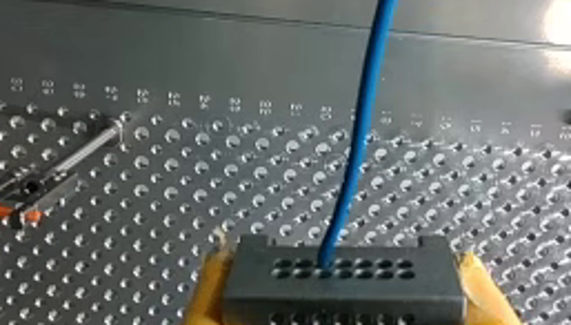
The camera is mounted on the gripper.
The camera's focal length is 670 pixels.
[INFO] the point at <509, 277> camera range: 18.3 in
[INFO] range the point at <118, 314> to the point at <309, 27>: 9.7 in
[INFO] camera range to the point at <536, 294>: 18.4 in
